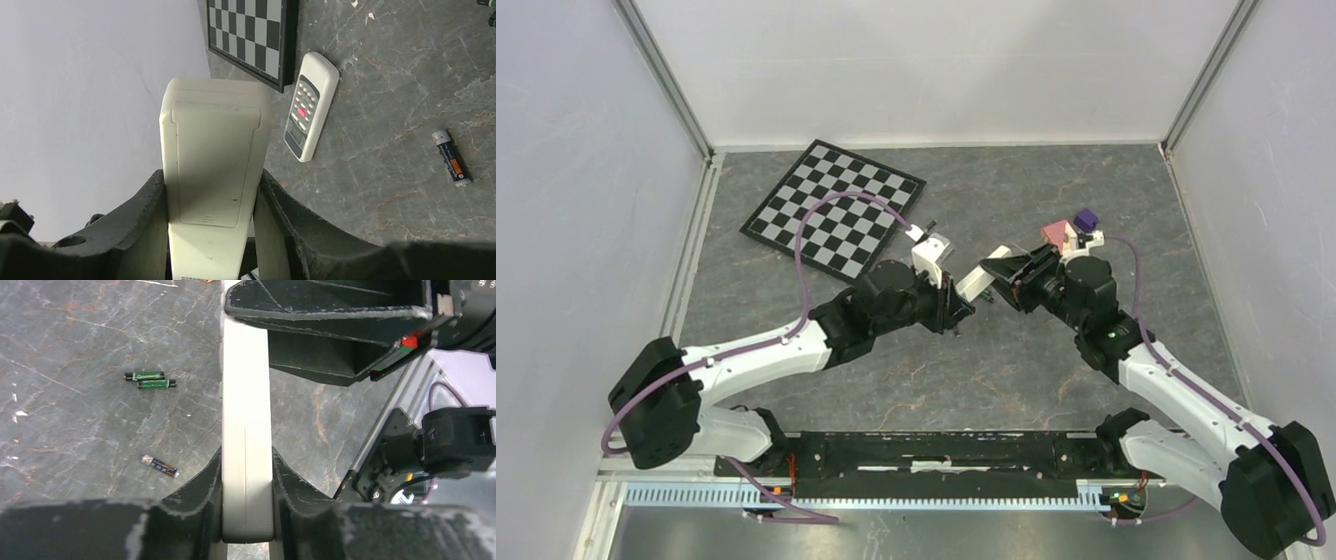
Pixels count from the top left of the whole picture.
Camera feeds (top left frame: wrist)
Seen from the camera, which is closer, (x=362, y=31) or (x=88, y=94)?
(x=362, y=31)

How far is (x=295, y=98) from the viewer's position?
16.56 inches

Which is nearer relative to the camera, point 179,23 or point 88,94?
point 88,94

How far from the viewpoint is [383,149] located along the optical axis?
325 millimetres

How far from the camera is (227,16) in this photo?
1.872 ft

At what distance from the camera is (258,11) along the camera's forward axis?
0.463 m

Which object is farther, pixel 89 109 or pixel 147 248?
pixel 89 109

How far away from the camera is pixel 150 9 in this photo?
2.699ft

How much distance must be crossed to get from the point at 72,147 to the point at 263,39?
527 millimetres

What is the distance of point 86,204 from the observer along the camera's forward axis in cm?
74.5

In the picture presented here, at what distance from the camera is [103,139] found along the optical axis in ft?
2.514

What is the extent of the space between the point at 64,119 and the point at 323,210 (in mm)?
609

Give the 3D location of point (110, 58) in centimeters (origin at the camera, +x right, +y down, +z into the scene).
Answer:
(-32.9, -19.4, 78.2)

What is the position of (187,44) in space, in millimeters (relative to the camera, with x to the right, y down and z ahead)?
(-155, -243, 851)

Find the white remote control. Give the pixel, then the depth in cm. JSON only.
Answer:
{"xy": [210, 121], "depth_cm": 10.6}

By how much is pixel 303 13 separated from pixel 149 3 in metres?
0.557

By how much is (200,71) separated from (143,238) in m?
0.812

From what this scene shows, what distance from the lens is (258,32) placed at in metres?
0.474
